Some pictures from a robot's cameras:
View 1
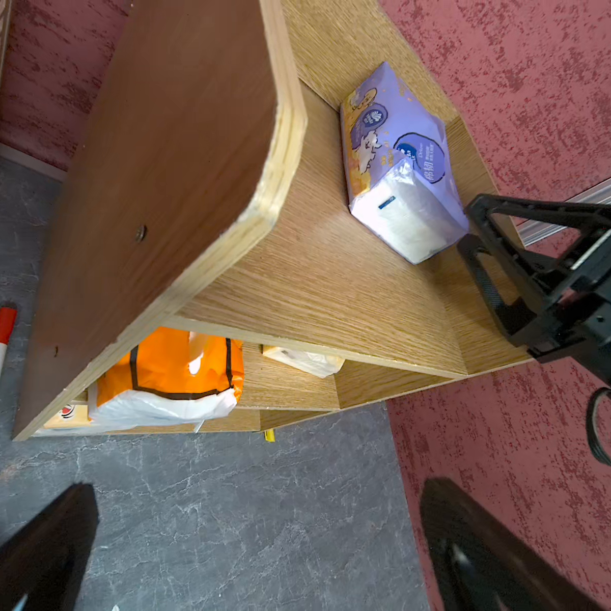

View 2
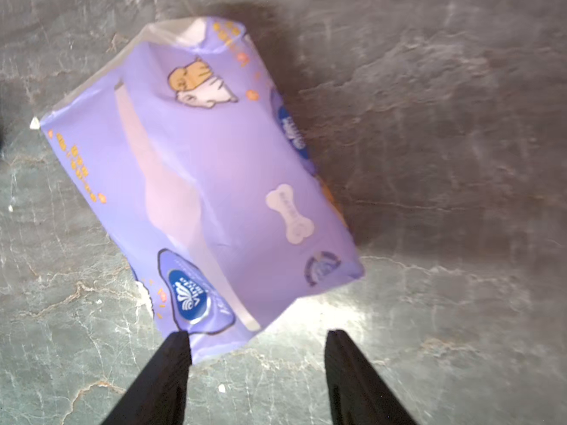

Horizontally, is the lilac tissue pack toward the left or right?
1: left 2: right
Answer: 1: left
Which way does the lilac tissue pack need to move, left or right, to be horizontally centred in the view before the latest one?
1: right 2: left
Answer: 2: left
